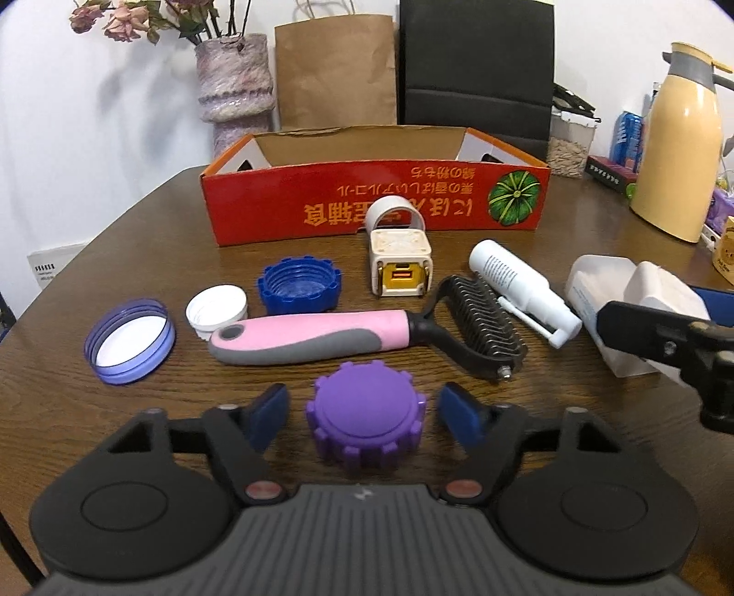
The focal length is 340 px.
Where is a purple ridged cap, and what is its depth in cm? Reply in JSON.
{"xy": [364, 420], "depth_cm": 13.8}
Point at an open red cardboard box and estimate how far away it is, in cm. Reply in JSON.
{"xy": [286, 196], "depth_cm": 27.6}
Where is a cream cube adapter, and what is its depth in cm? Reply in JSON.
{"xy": [401, 268], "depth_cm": 22.3}
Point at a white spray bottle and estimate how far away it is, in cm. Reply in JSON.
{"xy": [518, 288], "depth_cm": 20.9}
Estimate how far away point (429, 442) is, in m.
0.15
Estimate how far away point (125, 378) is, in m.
0.17
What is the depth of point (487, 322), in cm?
18.4
